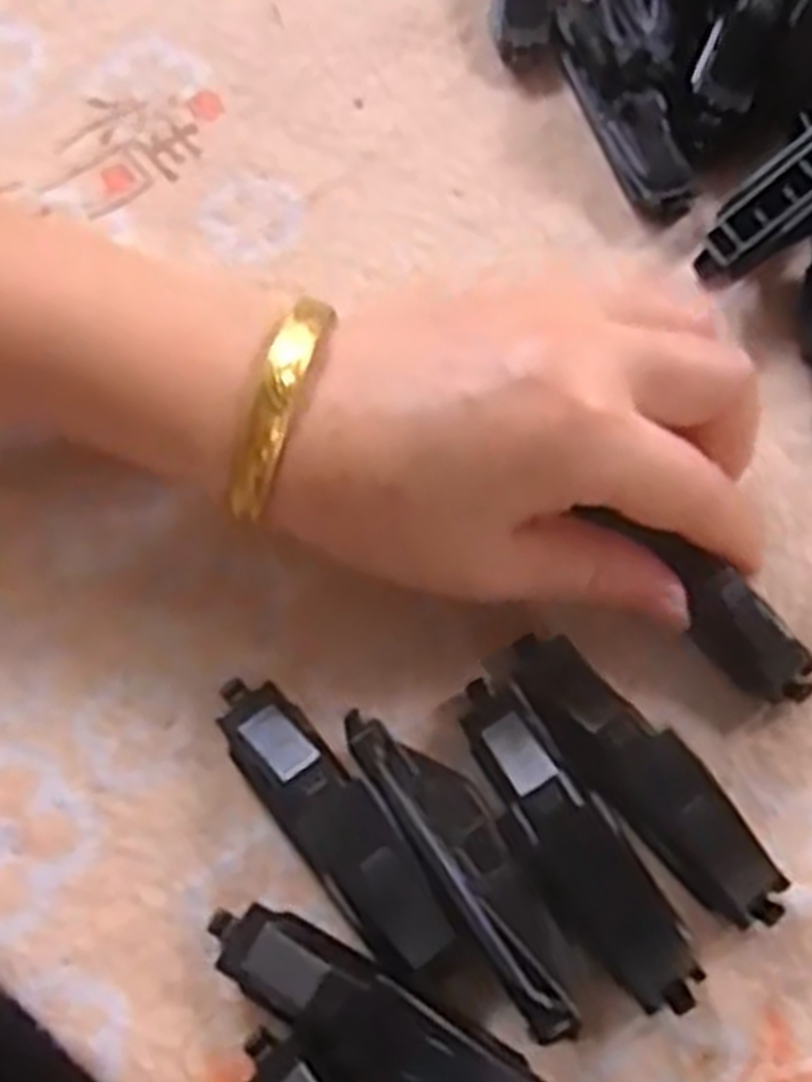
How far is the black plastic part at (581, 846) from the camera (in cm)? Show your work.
Opposite edges: (466, 690), (682, 1013)
True span ≈ 8.8 cm
Apparent span = √((682 - 466)² + (1013 - 690)²) = 389 px
Focal length ≈ 1180 px
Distance from the camera = focal length × true span / apparent span = 1180 × 8.8 / 389 = 26.7 cm
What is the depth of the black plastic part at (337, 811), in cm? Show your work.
Opposite edges: (230, 681), (443, 970)
True span ≈ 8.0 cm
Apparent span = √((443 - 230)² + (970 - 681)²) = 359 px
Distance from the camera = focal length × true span / apparent span = 1180 × 8.0 / 359 = 26.3 cm
